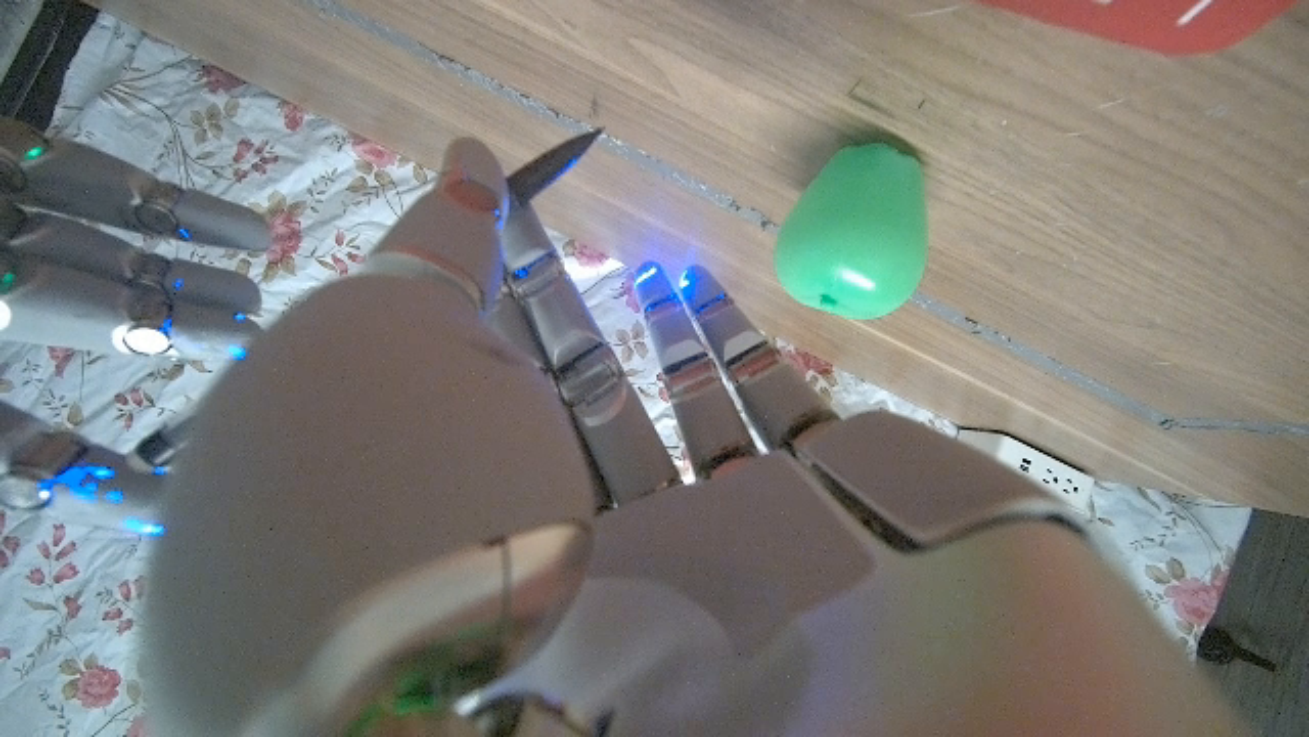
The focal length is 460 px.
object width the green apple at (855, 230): 6.2 centimeters.
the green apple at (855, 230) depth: 20.3 centimeters.
